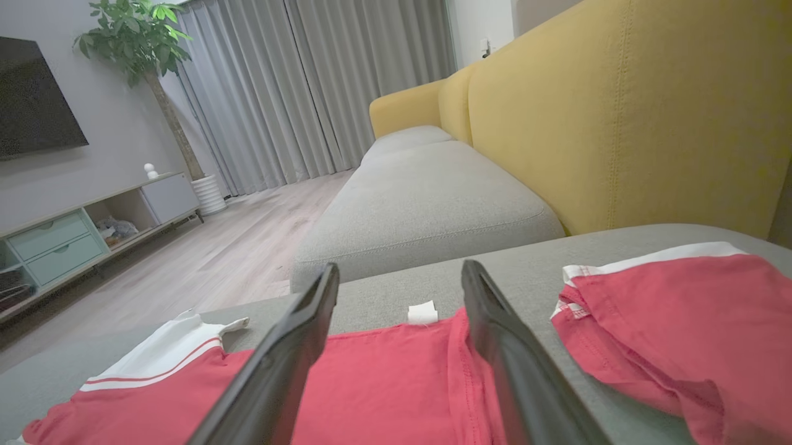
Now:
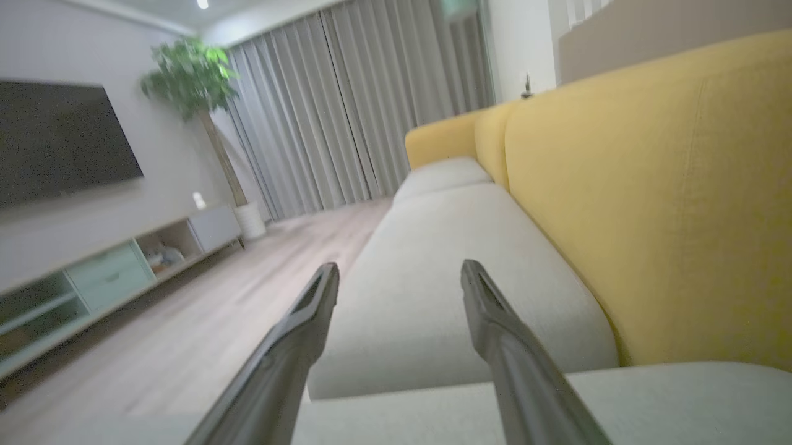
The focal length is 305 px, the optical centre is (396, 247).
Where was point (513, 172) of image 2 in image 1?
[476, 126]
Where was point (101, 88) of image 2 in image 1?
[34, 45]
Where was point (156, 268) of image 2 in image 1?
[108, 241]
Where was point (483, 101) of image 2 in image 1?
[445, 72]
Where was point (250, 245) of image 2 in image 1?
[210, 219]
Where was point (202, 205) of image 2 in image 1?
[154, 176]
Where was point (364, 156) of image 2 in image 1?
[327, 127]
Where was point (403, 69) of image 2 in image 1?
[365, 36]
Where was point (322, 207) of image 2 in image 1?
[284, 182]
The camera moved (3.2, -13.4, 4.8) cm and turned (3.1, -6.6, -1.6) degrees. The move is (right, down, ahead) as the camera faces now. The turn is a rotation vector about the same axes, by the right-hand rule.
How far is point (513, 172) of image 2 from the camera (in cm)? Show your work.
Same point in image 1: (476, 126)
Lens distortion: small
With the camera's turn undone = (476, 126) rotated by (-3.1, 6.6, 1.6) degrees = (516, 143)
Shift in y = 143 - 172 = -29 px
Pixels from centre = 143 - 247 = -104 px
Depth = (focal length · move down - pixels from centre · move ahead) / shift = (305 · (-13.4) - (-104) · 4.8) / (-29) = (-4087 - (-499.2)) / (-29) = -3587.8 / (-29) = 123.7 cm
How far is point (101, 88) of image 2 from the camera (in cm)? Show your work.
Same point in image 1: (34, 45)
Lens distortion: too large to triangulate
Depth ≈ 215.5 cm
